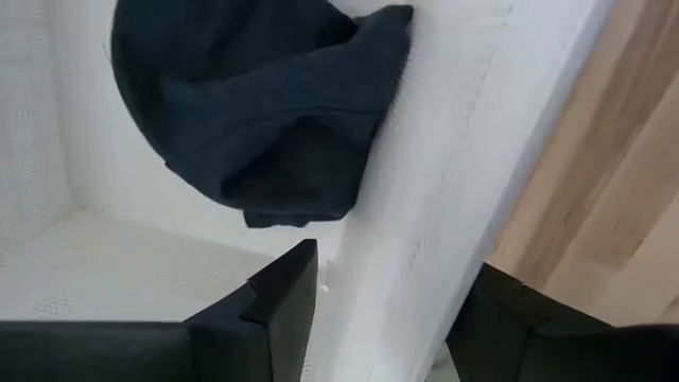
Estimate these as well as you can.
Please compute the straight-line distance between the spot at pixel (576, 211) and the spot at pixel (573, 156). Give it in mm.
Around 45mm, point to point.
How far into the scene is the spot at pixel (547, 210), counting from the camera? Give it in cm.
Somewhere near 26.6cm.
